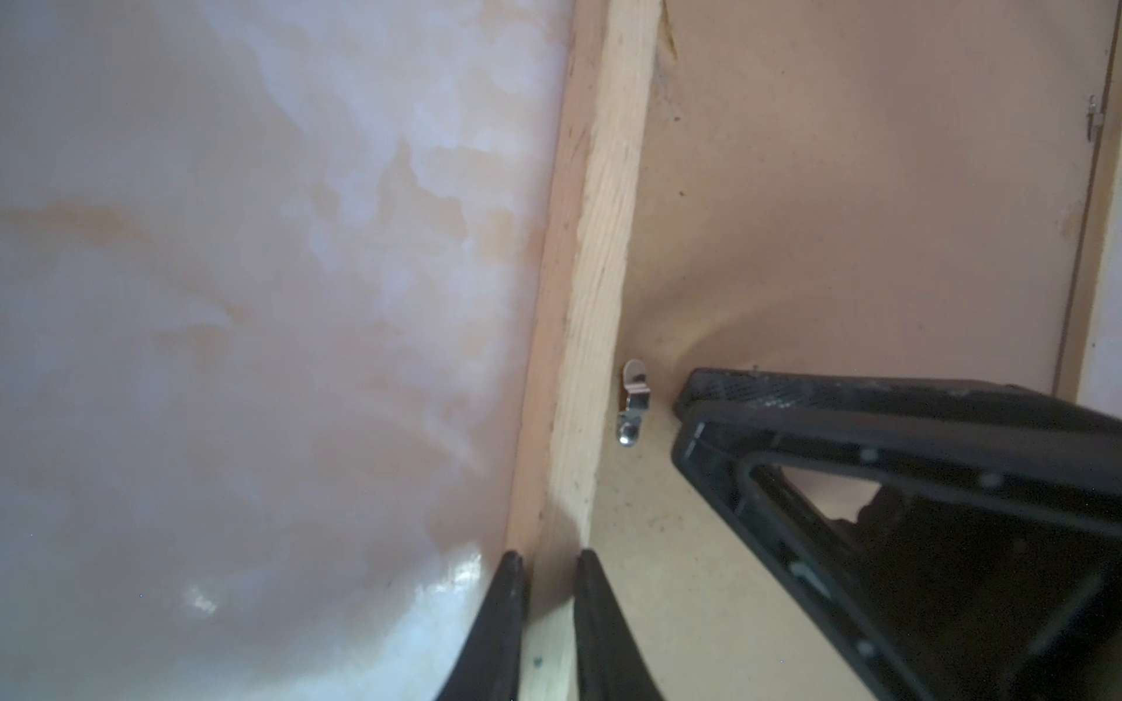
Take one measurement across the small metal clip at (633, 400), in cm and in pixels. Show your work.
True size ≈ 2.3 cm
Opposite edges: (630, 445), (637, 360)
Size in the image = sqrt((637 - 630)^2 + (445 - 360)^2) = 85 px
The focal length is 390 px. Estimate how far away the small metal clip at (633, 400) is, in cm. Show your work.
Distance from the camera = focal length * true size / size in the image = 390 * 2.3 / 85 = 10.6 cm
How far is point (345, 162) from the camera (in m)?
0.087
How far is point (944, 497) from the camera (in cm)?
6.8
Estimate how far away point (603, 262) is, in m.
0.089
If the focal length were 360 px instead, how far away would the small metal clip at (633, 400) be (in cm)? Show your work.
Distance from the camera = focal length * true size / size in the image = 360 * 2.3 / 85 = 9.7 cm
